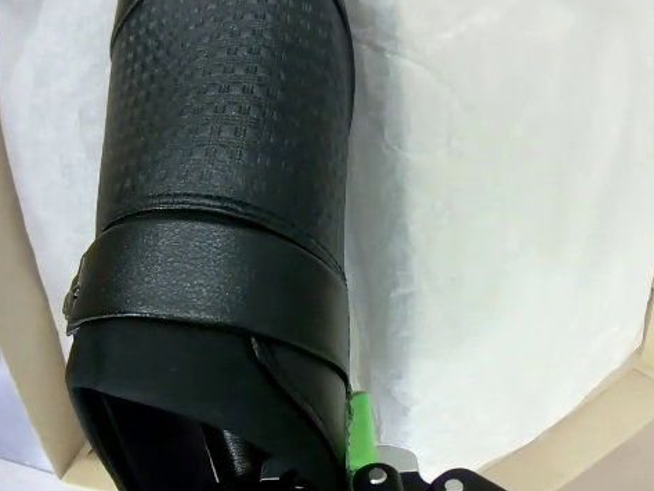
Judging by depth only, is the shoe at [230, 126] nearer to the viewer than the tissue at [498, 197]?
yes
